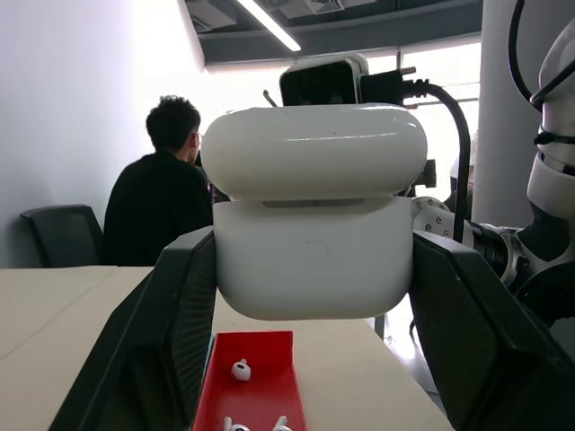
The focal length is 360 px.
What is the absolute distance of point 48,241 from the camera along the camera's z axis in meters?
0.94

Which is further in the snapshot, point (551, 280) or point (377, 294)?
point (551, 280)

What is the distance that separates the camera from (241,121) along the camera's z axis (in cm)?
7.7

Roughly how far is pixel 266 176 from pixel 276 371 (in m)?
0.30

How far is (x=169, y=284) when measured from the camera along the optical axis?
68 millimetres

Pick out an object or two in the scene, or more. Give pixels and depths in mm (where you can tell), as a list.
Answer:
- seated person (156,202)
- white case (314,233): 85 mm

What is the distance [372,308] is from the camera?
0.280 ft

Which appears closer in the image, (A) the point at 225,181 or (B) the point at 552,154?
(A) the point at 225,181

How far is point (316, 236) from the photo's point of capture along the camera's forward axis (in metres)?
0.09

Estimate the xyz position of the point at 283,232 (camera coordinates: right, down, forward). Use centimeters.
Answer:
(-0.1, 0.4, 8.5)

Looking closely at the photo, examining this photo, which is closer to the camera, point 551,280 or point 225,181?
point 225,181

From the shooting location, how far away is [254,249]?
0.282ft

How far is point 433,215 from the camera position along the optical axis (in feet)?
0.87

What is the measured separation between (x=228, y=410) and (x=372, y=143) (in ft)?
0.89

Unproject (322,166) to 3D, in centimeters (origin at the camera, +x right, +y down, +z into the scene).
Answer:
(0.8, -1.1, 7.5)

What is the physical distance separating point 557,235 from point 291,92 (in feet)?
0.81

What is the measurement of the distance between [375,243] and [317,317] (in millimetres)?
23

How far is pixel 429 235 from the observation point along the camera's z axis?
91 millimetres
